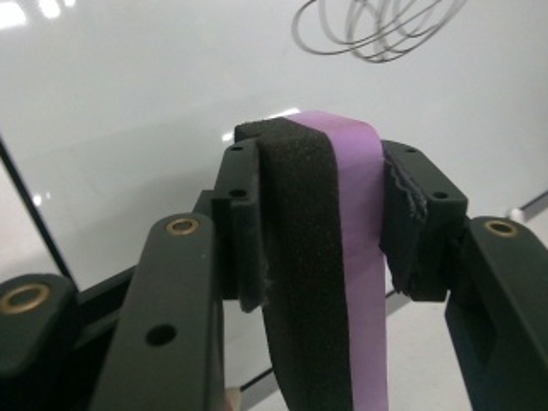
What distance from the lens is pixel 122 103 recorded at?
149 mm

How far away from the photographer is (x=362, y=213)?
10.2 centimetres

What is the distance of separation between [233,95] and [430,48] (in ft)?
0.425

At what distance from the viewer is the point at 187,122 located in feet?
0.530

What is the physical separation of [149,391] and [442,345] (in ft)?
0.813

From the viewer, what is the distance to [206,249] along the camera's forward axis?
72 millimetres

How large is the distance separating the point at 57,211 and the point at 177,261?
101mm

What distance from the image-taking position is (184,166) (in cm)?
16.4

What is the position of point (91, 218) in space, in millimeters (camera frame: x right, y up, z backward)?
(-72, -5, -151)

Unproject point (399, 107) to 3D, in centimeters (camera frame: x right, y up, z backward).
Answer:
(7.3, 5.7, -21.2)

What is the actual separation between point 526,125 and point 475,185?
0.070 metres

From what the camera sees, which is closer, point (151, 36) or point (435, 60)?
point (151, 36)

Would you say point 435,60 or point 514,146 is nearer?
point 435,60

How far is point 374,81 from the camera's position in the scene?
0.202 meters

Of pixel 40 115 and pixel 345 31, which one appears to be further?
pixel 345 31

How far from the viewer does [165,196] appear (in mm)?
163

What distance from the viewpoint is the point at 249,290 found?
0.084m

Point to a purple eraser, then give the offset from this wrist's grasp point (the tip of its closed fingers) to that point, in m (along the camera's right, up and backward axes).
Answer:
[336, 257], offset (0.006, -0.019, 0.005)
